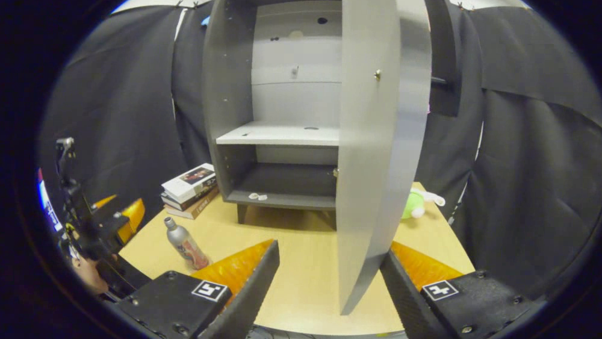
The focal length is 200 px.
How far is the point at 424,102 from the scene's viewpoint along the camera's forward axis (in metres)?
0.065

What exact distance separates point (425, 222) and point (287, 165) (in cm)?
61.0

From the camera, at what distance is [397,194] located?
8.9 cm

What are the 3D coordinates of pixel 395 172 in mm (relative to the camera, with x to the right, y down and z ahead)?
(44, 2, 83)

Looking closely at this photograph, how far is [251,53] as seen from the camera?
2.107 ft

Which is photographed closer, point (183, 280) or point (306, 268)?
point (183, 280)

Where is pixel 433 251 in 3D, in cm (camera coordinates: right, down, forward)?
(38.7, 28.4, 43.1)

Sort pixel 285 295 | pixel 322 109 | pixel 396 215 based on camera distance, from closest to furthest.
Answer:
pixel 396 215 < pixel 285 295 < pixel 322 109

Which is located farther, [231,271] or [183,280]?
[231,271]

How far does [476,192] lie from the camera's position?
0.779 meters

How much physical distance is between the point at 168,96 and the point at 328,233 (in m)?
1.179

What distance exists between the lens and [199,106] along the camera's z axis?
980 mm

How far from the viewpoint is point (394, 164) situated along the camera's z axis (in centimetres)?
8.1

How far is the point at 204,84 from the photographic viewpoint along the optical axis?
0.419 meters

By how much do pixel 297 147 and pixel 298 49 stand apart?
488mm

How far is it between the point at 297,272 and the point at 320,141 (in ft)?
1.290

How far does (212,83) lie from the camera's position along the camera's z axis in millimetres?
445

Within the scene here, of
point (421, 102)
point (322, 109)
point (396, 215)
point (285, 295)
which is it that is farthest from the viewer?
point (322, 109)

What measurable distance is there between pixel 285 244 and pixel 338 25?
0.942 metres

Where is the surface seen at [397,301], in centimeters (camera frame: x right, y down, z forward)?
(5.3, 8.8, 7.6)

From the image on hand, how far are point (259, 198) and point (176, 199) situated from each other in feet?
1.159

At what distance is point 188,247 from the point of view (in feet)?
1.258

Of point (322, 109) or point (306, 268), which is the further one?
point (322, 109)
